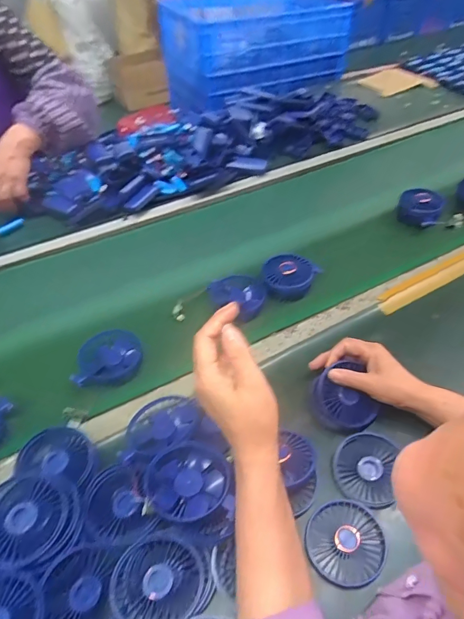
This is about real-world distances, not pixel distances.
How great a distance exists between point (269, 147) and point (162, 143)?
0.252 metres

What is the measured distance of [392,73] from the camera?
1.359 metres

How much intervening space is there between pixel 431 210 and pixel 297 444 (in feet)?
1.803

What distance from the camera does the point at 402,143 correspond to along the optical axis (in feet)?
3.385

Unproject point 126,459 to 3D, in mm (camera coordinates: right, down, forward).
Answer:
(-123, 177, 468)

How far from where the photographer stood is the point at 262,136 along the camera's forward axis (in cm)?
105.4

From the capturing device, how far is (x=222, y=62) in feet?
5.011

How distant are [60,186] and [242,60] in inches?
39.70

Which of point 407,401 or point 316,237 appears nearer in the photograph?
point 407,401

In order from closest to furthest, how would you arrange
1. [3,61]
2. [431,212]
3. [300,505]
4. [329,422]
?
[300,505] < [329,422] < [431,212] < [3,61]

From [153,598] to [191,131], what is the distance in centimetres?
90.4

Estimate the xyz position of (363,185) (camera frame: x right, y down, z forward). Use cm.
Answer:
(33.5, -31.0, 102.4)

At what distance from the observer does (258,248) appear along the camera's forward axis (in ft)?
2.966

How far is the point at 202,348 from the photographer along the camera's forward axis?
36.2 centimetres

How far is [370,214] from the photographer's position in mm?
1015

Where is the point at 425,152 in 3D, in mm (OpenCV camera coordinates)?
(506, -406, 1054)

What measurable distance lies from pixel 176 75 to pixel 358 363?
1.526 meters

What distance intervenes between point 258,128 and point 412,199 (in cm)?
44.7

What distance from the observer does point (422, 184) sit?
1.039m

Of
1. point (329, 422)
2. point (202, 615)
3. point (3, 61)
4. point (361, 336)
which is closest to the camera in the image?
point (202, 615)

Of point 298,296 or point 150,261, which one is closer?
point 298,296

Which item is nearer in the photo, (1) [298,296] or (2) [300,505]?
(2) [300,505]

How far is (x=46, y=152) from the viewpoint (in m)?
0.935
